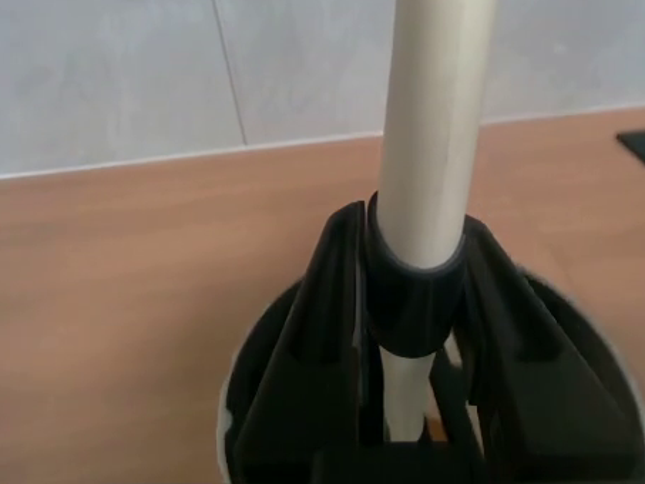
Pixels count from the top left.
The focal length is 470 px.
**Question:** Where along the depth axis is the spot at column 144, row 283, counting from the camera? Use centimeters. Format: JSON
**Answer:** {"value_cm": 45.7}

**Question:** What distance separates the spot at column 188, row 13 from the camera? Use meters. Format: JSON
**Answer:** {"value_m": 0.534}

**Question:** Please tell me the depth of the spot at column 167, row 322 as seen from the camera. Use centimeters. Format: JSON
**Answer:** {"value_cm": 42.2}

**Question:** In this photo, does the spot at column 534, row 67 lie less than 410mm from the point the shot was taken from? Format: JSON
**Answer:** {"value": false}

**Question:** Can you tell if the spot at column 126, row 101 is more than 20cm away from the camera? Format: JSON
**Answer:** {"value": true}

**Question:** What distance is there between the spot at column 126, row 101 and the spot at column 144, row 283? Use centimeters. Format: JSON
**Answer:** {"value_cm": 26.5}

